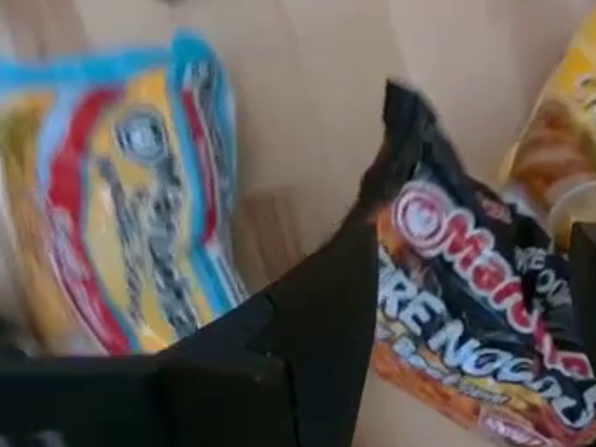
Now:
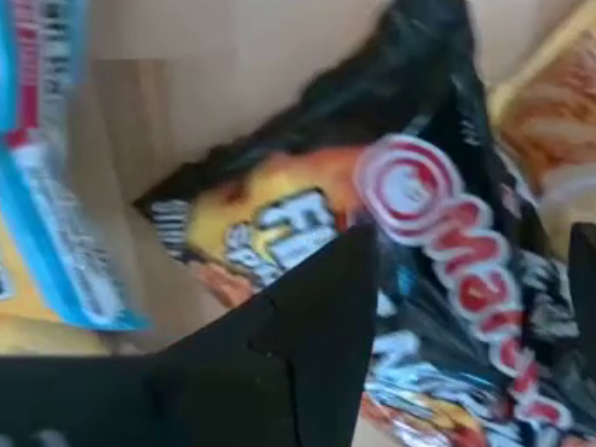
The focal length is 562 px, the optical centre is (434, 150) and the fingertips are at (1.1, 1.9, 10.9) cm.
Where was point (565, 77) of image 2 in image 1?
[539, 121]
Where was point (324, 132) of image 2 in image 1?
[373, 202]
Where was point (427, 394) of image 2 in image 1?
[493, 377]
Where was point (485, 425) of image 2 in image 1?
[543, 394]
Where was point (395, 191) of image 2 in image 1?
[416, 222]
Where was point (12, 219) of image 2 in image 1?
[208, 292]
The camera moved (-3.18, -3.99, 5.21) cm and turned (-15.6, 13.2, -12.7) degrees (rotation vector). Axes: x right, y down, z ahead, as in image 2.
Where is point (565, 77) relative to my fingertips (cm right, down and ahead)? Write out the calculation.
In image 1: (539, 121)
Lens distortion: small
Corrected for the turn = (539, 121) rotated by (15.6, -13.2, 12.7) degrees = (432, -25)
Disparity in x = 432 − 565 = -133 px
Pixels from centre = 432 − 434 = -2 px
Depth = (focal length × move right − pixels from centre × move ahead) / disparity = (562 × (-3.18) − (-2) × 5.21) / (-133) = (-1787.16 − (-10.42)) / (-133) = -1776.74 / (-133) = 13.4 cm
Right of the camera = (x − centre x) × depth / focal length = (565 − 434) × 13.4 / 562 = 3.1 cm
Down from the camera = (y − centre y) × depth / focal length = (77 − 150) × 13.4 / 562 = -1.7 cm
Offset = (right, down, depth) − fingertips = (3.1, -1.7, 13.4) − (1.1, 1.9, 10.9) = (2.0, -3.6, 2.5) cm
Is that point where the fingertips would close? no
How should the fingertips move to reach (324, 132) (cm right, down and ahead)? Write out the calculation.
In image 1: (373, 202)
Lens distortion: small
Corrected for the turn = (373, 202) rotated by (15.6, -13.2, 12.7) degrees = (241, 16)
Disparity in y = 16 − 132 = -116 px
Pixels from centre = 16 − 150 = -134 px
Depth = (focal length × move down − pixels from centre × move ahead) / disparity = (562 × (-3.99) − (-134) × 5.21) / (-116) = (-2242.38 − (-698.14)) / (-116) = -1544.24 / (-116) = 13.3 cm
Right of the camera = (x − centre x) × depth / focal length = (324 − 434) × 13.3 / 562 = -2.6 cm
Down from the camera = (y − centre y) × depth / focal length = (132 − 150) × 13.3 / 562 = -0.4 cm
Offset = (right, down, depth) − fingertips = (-2.6, -0.4, 13.3) − (1.1, 1.9, 10.9) = (-3.7, -2.3, 2.4) cm
Is that point where the fingertips would close? no
